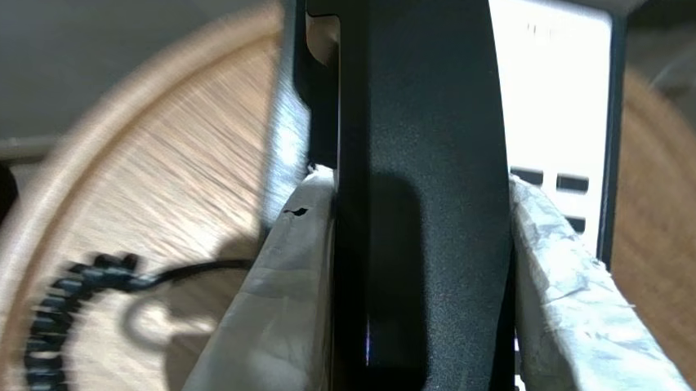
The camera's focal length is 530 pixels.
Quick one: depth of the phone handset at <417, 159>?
About 10.2 centimeters.
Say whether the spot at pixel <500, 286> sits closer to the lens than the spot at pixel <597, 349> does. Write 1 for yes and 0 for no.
0
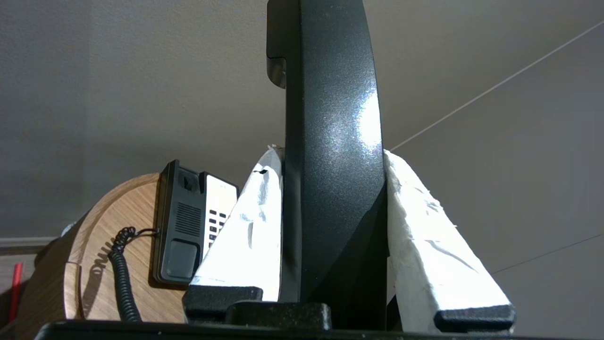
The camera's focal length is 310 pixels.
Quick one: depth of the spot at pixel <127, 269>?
About 42.7 centimeters.
